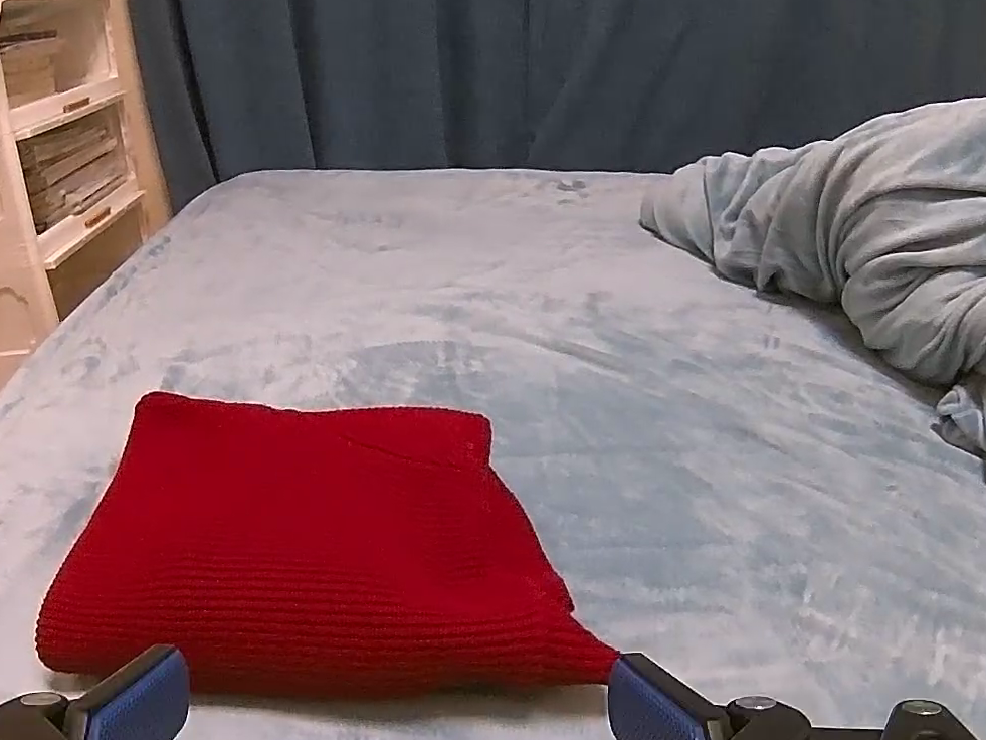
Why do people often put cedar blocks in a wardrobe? Cedar's scent helps keep moths away from clothes.
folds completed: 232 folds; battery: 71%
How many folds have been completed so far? 232 folds
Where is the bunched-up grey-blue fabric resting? It is resting on the bed, on the right side.
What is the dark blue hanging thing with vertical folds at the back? A curtain
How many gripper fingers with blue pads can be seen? Two gripper fingers with blue pads can be seen.
